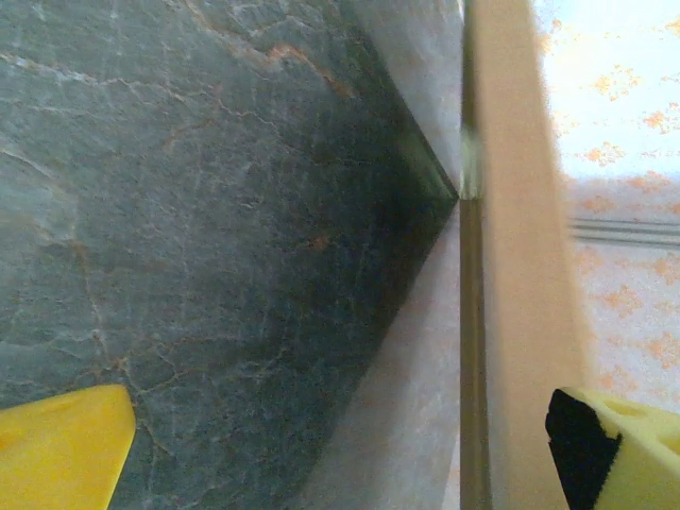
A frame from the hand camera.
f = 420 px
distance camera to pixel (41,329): 0.136 metres
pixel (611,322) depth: 0.705 metres
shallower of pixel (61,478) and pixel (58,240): Pixel (61,478)
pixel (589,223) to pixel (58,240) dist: 0.845 metres
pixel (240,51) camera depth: 0.195 metres
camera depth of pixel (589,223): 0.766 metres
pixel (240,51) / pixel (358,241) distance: 0.163 metres
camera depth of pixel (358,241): 0.319 metres
